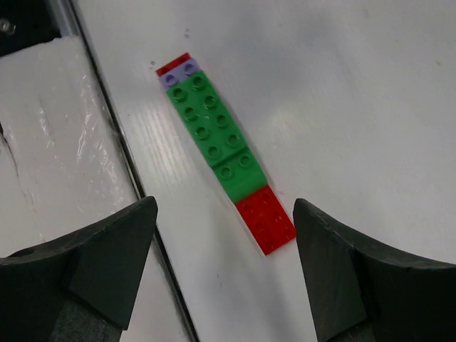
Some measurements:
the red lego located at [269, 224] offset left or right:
33 millimeters to the right
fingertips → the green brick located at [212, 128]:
71 millimeters
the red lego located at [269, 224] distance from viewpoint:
219 millimeters
